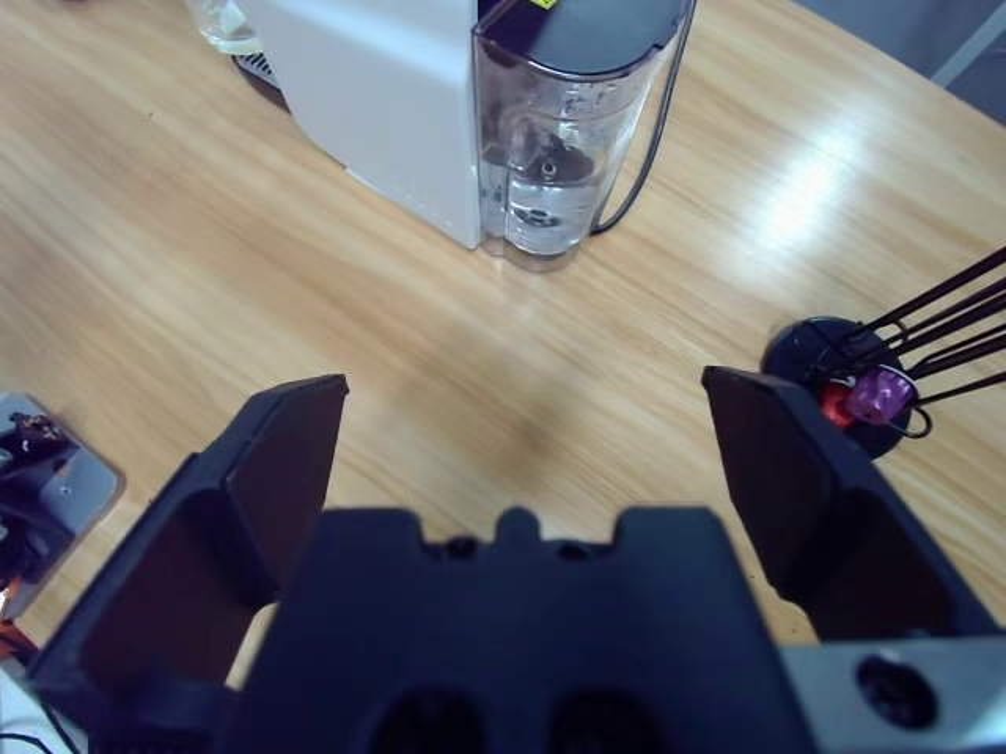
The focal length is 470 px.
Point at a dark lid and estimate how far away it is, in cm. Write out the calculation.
Pixel: (577, 38)
Edge pixels: (486, 37), (670, 37)
Apparent size = 670 − 486 = 184 px
Real size ≈ 8.0 cm
Distance = focal length × real size / apparent size = 470 × 8.0 / 184 = 20.4 cm
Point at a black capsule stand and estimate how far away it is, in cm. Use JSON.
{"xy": [819, 352], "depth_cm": 34.1}
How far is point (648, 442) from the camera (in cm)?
33.0
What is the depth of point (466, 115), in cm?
23.7
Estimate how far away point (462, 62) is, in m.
0.213
